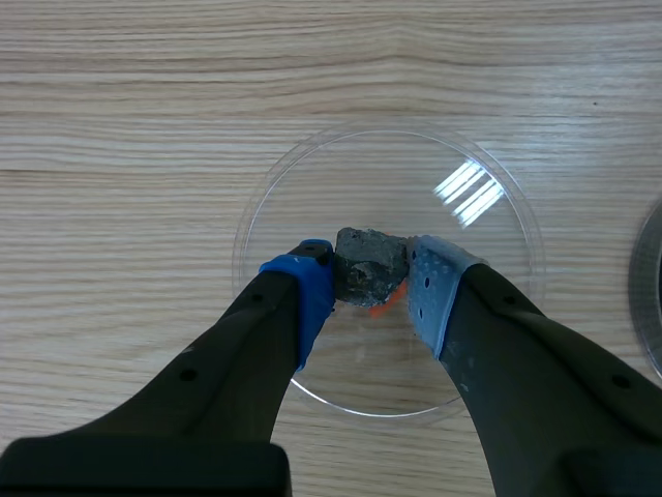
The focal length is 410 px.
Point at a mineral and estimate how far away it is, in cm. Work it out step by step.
Pixel: (367, 264)
Opposite edges: (367, 307), (374, 230)
Span in the image = sqrt((374 - 367)^2 + (307 - 230)^2) = 77 px
Real span ≈ 2.7 cm
Depth = focal length * real span / span in the image = 410 * 2.7 / 77 = 14.4 cm
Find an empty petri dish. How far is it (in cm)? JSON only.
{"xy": [341, 176], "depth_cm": 13.8}
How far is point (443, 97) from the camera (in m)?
0.136
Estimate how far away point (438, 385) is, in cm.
12.8
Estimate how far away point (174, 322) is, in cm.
14.0
